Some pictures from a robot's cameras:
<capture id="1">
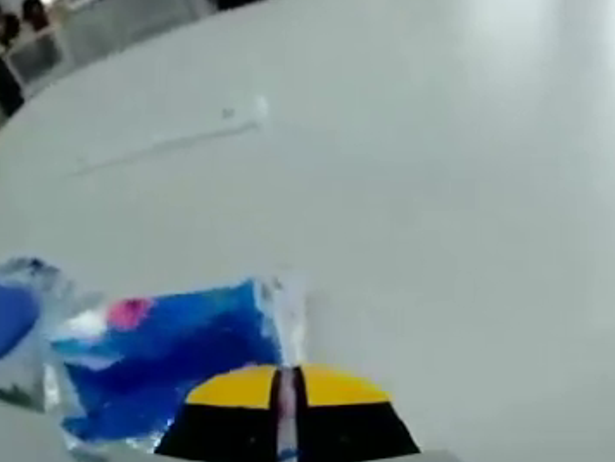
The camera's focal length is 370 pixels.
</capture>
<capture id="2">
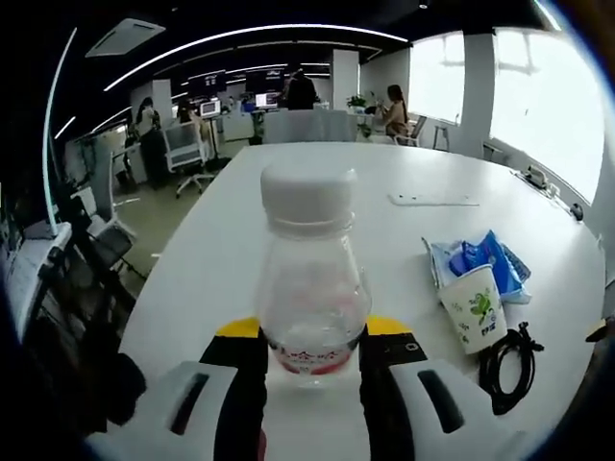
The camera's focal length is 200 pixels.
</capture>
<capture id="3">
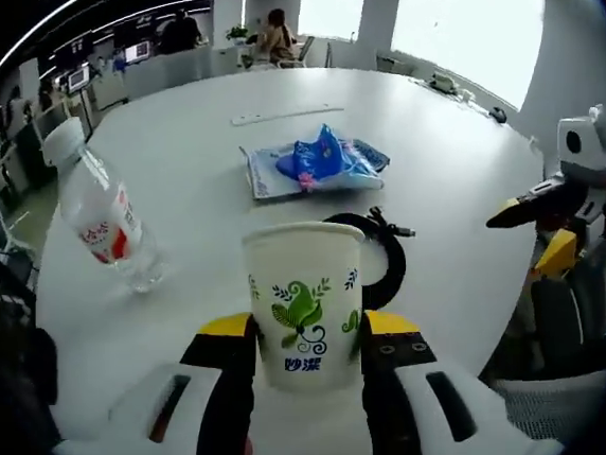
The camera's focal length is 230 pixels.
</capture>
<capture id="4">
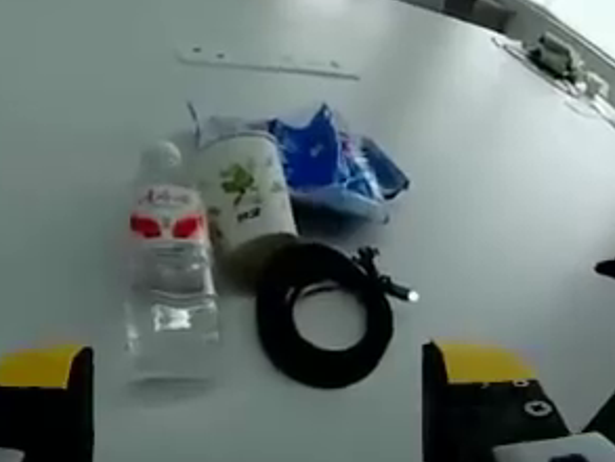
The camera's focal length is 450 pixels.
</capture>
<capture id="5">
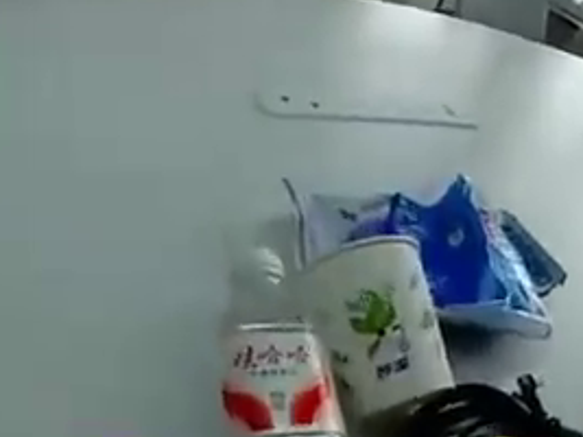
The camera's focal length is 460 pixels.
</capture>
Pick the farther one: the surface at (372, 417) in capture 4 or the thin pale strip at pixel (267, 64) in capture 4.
the thin pale strip at pixel (267, 64) in capture 4
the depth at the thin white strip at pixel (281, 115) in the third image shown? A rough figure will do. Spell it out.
four hundred sixty-five millimetres
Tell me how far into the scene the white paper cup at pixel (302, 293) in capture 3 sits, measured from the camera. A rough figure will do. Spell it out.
ninety-two millimetres
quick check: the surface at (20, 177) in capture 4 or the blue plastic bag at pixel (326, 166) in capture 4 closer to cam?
the surface at (20, 177) in capture 4
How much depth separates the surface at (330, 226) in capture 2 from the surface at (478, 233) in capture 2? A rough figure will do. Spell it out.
two hundred fifty-five millimetres
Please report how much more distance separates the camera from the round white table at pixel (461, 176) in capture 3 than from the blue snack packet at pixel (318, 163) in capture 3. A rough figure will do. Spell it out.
fifty millimetres
